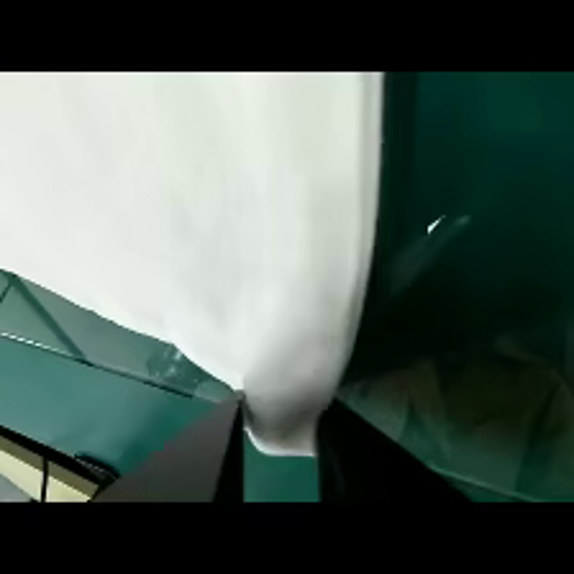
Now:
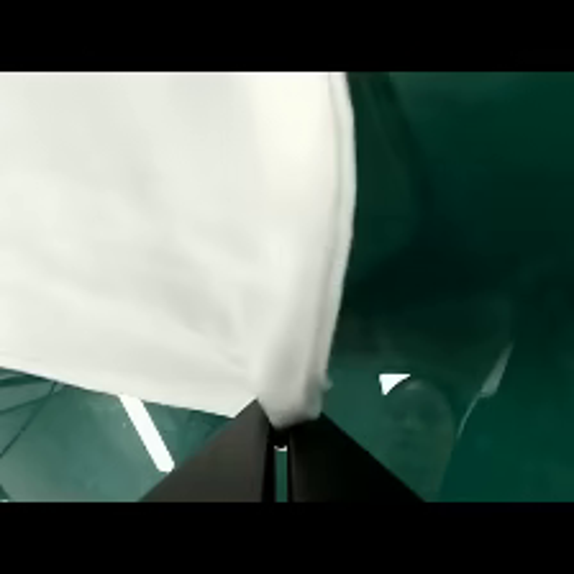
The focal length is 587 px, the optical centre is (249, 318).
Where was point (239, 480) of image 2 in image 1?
on the gripper
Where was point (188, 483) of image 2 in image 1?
on the gripper
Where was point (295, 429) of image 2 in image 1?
on the gripper
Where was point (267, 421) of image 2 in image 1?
on the gripper
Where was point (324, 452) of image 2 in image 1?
on the gripper
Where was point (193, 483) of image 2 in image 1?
on the gripper
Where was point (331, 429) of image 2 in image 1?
on the gripper
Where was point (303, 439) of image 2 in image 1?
on the gripper
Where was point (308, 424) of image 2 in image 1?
on the gripper
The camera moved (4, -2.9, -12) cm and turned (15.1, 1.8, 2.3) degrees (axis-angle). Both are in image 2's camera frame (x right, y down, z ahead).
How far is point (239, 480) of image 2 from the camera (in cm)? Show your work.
In image 1: it moves with the camera, so can't triangulate
Depth ≈ 11.1 cm
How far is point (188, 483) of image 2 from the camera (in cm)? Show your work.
In image 1: it moves with the camera, so can't triangulate
Depth ≈ 11.0 cm
